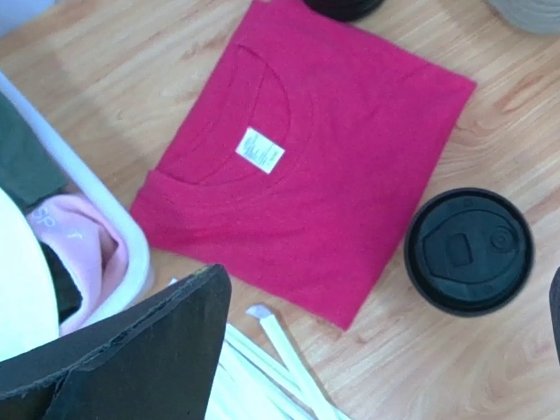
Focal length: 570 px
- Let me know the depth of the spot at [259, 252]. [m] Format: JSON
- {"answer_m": 0.490}
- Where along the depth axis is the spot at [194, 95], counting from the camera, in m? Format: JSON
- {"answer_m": 0.563}
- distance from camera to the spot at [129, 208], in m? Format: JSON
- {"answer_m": 0.551}
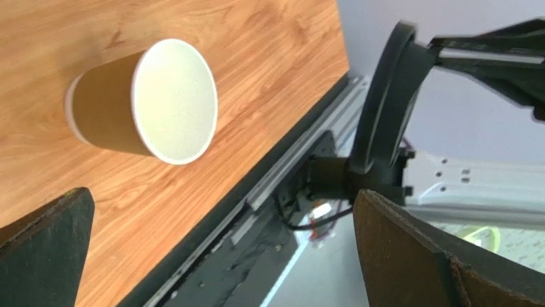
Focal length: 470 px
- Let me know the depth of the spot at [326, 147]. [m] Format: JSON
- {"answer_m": 0.745}
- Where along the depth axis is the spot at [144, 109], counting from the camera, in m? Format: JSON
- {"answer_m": 0.299}
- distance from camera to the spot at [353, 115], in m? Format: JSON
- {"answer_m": 0.862}
